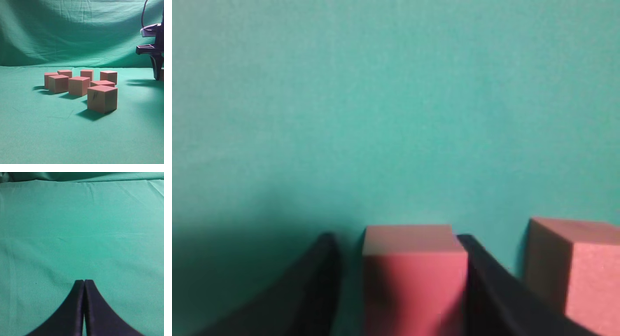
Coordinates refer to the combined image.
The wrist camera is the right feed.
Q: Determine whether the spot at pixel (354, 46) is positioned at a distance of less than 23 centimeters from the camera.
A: Yep
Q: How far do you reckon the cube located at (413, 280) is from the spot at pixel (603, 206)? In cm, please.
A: Estimated: 8.0 centimeters.
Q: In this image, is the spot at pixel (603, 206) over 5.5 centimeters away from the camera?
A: Yep
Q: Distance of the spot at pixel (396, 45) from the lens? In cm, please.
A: 12.2 centimeters.
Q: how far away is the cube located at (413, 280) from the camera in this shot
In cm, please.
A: It's about 9.7 centimeters away.
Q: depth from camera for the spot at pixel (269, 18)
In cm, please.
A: Looks like 12.0 centimeters.
